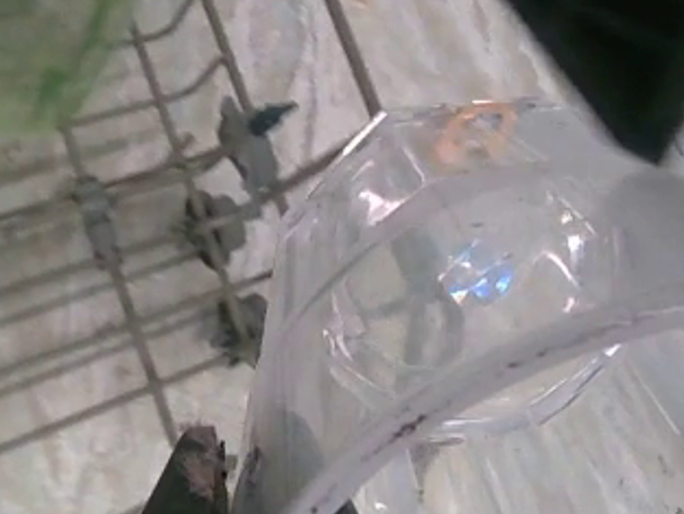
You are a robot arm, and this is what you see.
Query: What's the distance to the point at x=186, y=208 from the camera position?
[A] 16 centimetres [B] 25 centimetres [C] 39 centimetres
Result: [C]
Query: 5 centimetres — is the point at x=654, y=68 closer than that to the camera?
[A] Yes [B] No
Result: [B]
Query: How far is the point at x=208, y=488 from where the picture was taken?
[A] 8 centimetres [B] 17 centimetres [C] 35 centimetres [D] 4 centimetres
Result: [A]
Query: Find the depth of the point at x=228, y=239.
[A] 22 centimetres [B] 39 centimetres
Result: [B]
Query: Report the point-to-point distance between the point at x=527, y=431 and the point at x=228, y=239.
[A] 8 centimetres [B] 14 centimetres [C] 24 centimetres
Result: [C]
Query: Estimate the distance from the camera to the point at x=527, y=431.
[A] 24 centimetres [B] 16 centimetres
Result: [B]
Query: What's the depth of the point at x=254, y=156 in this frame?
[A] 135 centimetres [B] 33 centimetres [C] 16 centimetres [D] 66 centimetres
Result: [B]
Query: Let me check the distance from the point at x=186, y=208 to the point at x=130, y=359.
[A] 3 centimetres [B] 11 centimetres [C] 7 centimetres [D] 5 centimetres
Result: [C]
